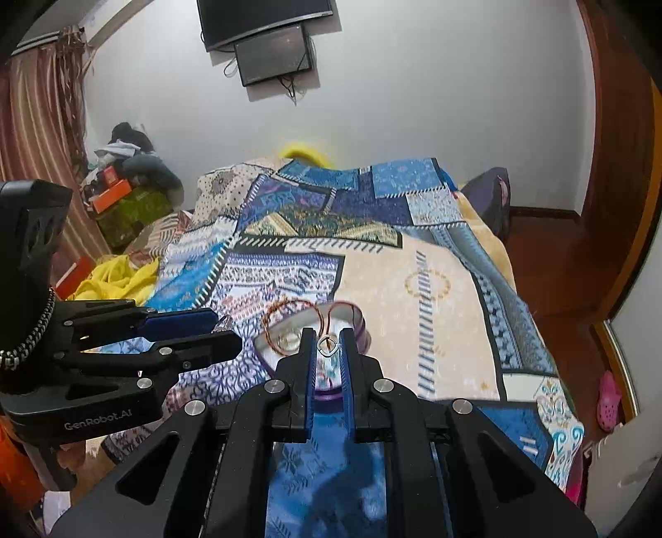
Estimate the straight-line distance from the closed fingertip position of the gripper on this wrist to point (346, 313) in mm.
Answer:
107

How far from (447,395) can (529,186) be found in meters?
1.781

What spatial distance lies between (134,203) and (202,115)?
0.708 metres

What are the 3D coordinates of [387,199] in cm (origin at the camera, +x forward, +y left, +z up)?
(63.3, -16.9, 19.5)

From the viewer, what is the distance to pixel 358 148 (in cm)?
129.9

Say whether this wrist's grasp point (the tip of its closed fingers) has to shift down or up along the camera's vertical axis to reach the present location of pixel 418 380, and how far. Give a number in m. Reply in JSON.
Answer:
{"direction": "down", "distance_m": 0.047}

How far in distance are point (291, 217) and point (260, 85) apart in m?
1.228

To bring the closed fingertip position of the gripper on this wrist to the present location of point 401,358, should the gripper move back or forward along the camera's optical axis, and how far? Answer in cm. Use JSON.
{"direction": "forward", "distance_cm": 7.4}

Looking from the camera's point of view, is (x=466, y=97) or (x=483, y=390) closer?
(x=483, y=390)

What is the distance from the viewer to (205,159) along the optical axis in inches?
56.27

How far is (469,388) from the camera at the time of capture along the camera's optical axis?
16.1 cm

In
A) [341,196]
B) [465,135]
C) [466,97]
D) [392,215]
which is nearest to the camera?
[392,215]

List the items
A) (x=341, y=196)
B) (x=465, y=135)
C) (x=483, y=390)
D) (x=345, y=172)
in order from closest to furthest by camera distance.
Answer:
(x=483, y=390)
(x=341, y=196)
(x=345, y=172)
(x=465, y=135)

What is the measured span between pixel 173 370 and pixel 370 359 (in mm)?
92

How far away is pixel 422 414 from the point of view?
64mm

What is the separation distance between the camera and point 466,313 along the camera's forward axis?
0.227m

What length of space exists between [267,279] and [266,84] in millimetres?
1334

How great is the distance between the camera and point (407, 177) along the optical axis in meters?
0.650

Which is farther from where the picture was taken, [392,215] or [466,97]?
[466,97]

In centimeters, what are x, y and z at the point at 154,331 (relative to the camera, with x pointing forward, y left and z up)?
(13.7, 10.8, -3.7)

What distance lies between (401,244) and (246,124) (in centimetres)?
136.4

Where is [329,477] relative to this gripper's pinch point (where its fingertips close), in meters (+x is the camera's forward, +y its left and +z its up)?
(0.003, -0.004, -0.101)

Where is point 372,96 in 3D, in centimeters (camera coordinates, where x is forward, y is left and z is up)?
(109.0, -26.6, 93.4)

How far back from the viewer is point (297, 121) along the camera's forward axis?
4.066 ft

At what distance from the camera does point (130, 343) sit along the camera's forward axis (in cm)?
22.7

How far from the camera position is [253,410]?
0.066m

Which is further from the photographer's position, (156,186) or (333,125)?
(156,186)
